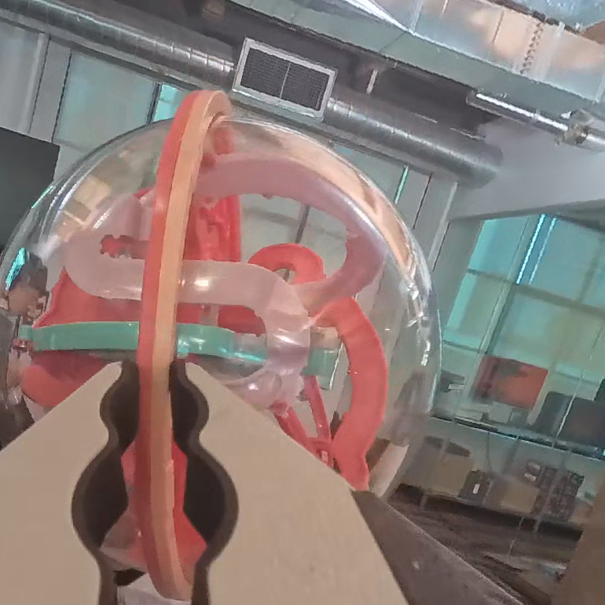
Q1. I want to know how far the maze ball at <285, 296> is from the point at <49, 452>. No need to be exact.
A1. About 3 inches.

Q2. how far is it the point at <386, 246> to the point at <78, 7>
No need to be exact.
A2. About 191 inches.

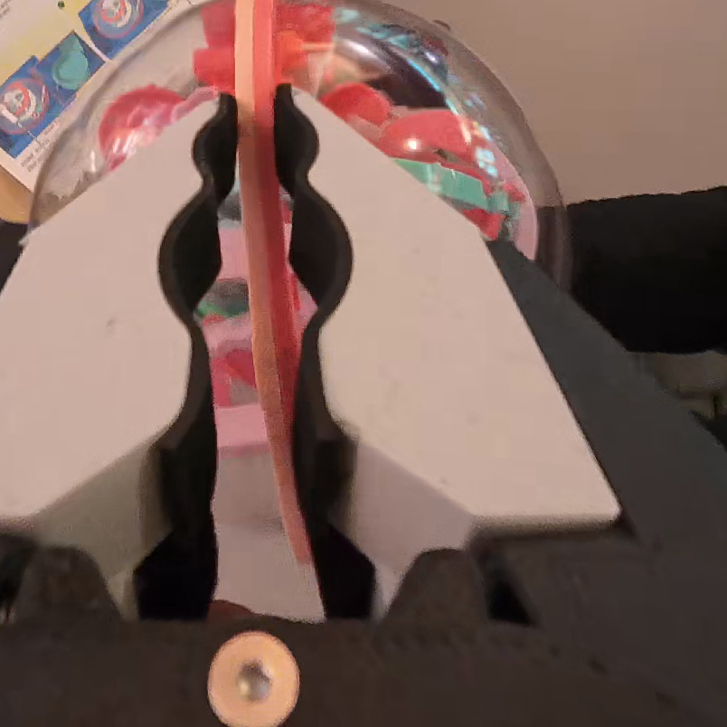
Q3. I want to know how far the point at <364, 684> is from the point at <204, 170>. No need to be exact.
A3. About 3 inches.

Q4. how far is it the maze ball at <377, 108> to the point at <583, 383>
No need to be exact.
A4. About 4 inches.

